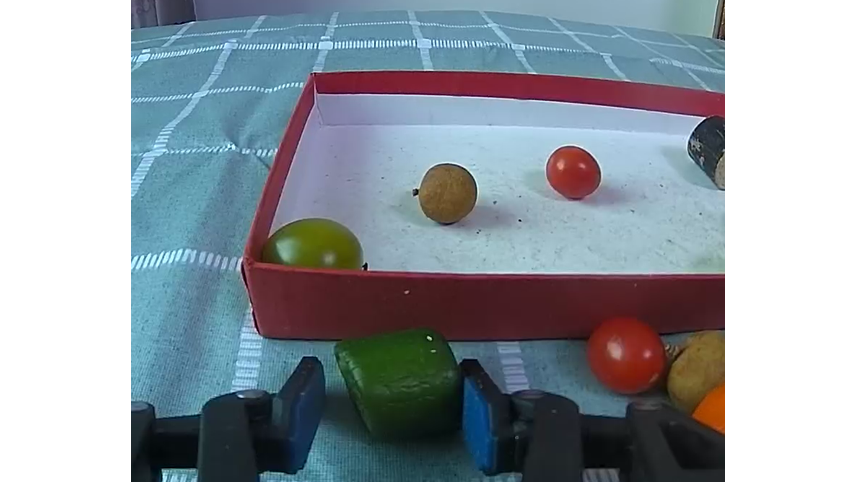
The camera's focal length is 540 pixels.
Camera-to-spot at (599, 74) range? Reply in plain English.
The spot at (599, 74) has a depth from the camera of 44.6 cm.
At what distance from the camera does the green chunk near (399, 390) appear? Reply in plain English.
The distance from the camera to the green chunk near (399, 390) is 13.2 cm.
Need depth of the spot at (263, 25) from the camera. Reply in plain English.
In this image, the depth of the spot at (263, 25) is roughly 55.3 cm.
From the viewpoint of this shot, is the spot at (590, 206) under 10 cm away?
No
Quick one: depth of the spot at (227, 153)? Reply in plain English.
The distance between the lens and the spot at (227, 153) is 28.9 cm.
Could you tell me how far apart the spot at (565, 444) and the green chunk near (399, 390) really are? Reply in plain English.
A string stretched from the spot at (565, 444) to the green chunk near (399, 390) would measure 5.9 cm.
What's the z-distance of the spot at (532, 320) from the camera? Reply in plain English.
Along the camera's viewing axis, the spot at (532, 320) is 17.7 cm out.
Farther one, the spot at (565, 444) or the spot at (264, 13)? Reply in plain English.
Out of the spot at (565, 444) and the spot at (264, 13), the one further from the camera is the spot at (264, 13).
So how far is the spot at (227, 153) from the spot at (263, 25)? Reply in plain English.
A string stretched from the spot at (227, 153) to the spot at (263, 25) would measure 33.5 cm.
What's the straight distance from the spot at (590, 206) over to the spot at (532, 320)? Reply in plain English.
The 3D distance between the spot at (590, 206) and the spot at (532, 320) comes to 10.6 cm.
